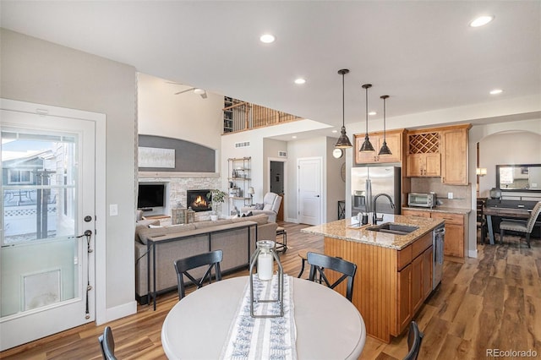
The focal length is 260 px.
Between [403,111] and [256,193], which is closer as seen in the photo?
[403,111]

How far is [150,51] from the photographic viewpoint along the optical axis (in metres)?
2.60

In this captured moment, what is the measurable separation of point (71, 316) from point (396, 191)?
17.6ft

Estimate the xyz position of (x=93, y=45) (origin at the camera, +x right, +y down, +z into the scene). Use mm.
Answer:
(-1661, -1265, 2469)

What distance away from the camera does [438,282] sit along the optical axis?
3.43m

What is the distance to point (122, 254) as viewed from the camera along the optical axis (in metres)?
2.89

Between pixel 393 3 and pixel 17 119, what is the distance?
10.5 ft

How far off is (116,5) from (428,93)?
393cm

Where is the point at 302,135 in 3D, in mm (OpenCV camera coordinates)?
(909, -1273, 7551)

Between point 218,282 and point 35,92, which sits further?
point 35,92

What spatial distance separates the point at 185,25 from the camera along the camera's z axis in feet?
7.02

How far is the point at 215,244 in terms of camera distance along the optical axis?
3797 mm

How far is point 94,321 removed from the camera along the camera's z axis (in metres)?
2.71

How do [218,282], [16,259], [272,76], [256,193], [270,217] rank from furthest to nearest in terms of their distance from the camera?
[256,193] > [270,217] > [272,76] > [16,259] > [218,282]

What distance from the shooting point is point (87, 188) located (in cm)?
266

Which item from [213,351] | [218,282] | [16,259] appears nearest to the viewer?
[213,351]

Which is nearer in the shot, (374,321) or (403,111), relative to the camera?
(374,321)

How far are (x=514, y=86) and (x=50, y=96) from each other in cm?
546

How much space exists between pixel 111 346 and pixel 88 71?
267cm

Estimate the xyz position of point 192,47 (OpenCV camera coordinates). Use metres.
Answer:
(-0.74, -1.26, 2.51)

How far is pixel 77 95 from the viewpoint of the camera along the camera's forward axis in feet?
8.54

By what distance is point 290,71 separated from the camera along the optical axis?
10.1 feet

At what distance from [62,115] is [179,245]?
6.29 ft
